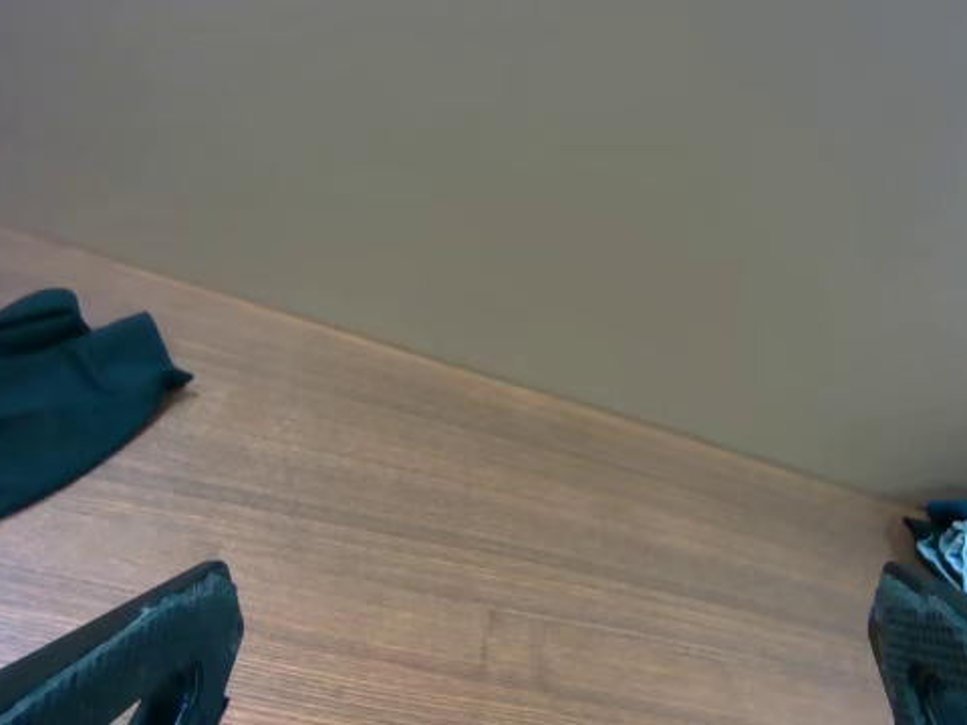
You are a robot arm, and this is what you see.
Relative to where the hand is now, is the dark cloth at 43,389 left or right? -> left
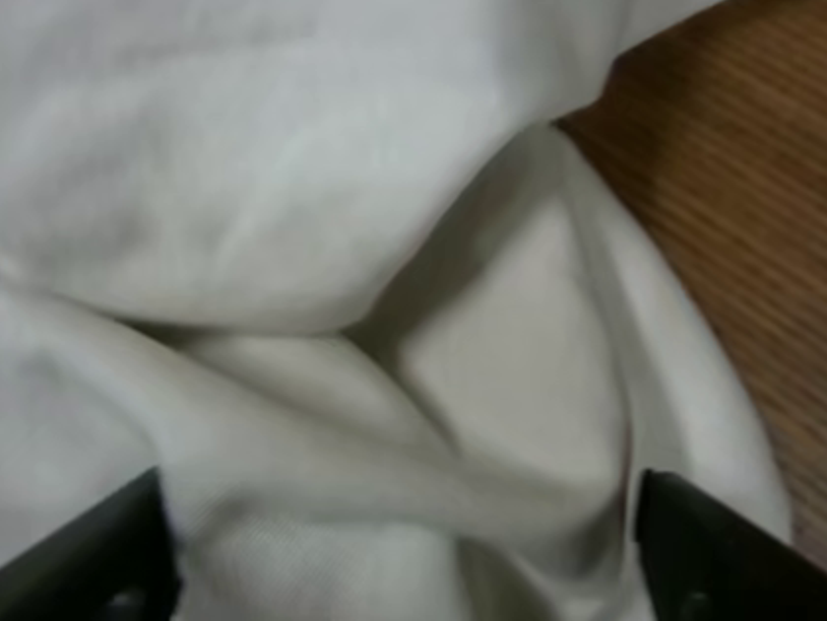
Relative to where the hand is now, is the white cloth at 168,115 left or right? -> left
